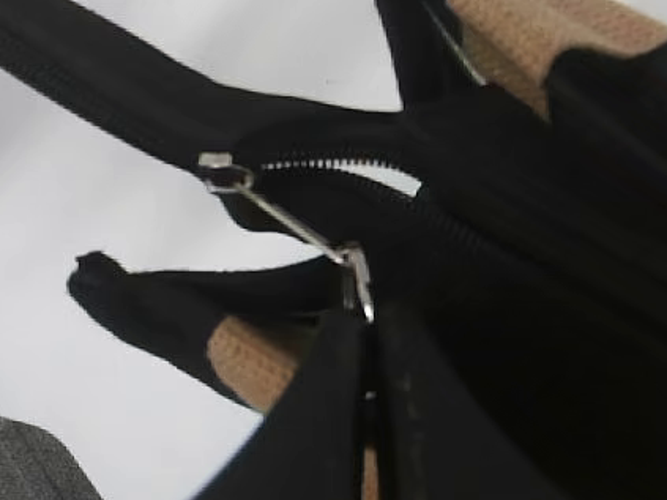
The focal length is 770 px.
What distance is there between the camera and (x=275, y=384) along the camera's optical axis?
0.448 feet

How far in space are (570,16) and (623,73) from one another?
0.01 meters

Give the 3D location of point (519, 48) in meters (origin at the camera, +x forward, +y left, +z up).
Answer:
(0.134, -0.033, 0.036)

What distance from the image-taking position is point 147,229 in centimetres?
38.6

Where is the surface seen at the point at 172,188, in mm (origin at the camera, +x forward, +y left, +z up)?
(386, 79, 30)

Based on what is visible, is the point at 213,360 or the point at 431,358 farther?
the point at 213,360

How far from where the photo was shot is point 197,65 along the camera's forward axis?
39.7 centimetres

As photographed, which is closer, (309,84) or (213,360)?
(213,360)

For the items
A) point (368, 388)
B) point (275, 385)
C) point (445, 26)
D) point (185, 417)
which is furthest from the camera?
point (185, 417)

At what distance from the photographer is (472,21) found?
0.14 metres

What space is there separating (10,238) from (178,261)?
0.337 ft

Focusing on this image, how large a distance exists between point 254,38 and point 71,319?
0.17m

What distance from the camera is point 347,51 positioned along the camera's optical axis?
0.37m

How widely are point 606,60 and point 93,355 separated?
0.30 m

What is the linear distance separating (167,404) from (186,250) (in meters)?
0.07

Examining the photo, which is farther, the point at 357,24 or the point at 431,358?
the point at 357,24

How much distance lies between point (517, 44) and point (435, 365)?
0.213 feet

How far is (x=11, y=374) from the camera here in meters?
0.40

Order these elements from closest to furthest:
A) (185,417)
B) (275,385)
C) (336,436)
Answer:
1. (336,436)
2. (275,385)
3. (185,417)

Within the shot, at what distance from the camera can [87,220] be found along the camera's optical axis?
400mm

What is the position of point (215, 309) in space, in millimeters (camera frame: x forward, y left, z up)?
(147, 22, -11)

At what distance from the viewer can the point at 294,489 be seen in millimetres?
75

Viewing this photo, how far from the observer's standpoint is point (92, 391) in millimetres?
377
